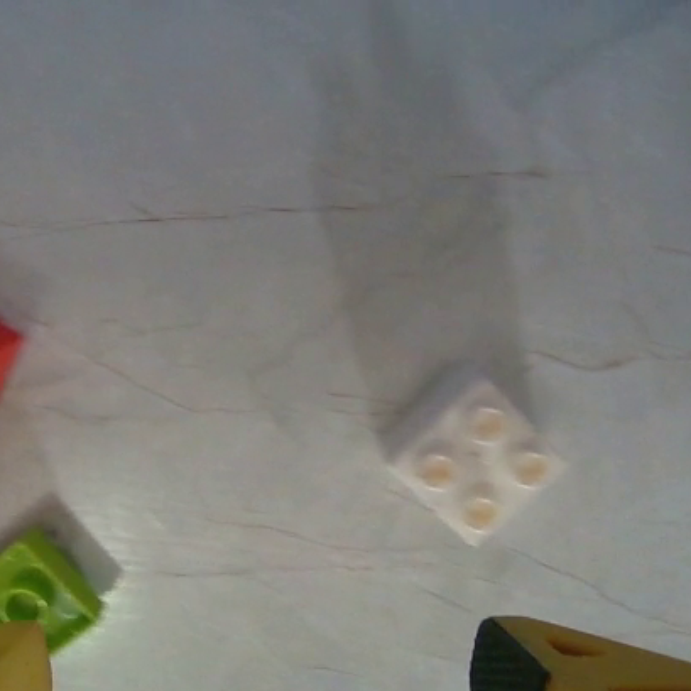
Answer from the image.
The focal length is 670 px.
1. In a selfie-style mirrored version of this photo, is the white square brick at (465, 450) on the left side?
yes
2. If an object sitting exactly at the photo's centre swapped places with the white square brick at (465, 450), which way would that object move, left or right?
right
